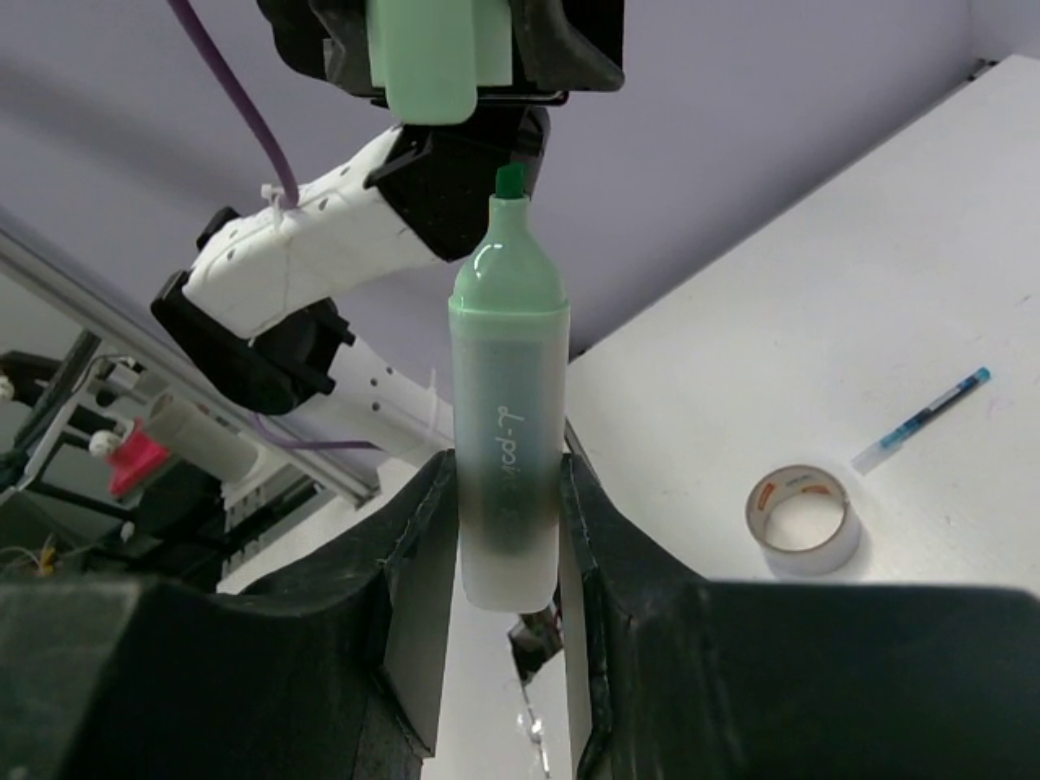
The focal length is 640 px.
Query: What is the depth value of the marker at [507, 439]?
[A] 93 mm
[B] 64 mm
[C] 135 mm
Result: [C]
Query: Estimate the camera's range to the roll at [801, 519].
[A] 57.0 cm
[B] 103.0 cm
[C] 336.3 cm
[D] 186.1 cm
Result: [A]
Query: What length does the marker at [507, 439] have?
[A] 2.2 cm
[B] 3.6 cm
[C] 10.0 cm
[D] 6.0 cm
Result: [C]
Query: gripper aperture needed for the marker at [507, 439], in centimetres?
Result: 2.3 cm
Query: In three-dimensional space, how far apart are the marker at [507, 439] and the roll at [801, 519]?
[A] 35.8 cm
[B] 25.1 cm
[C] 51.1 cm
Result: [C]
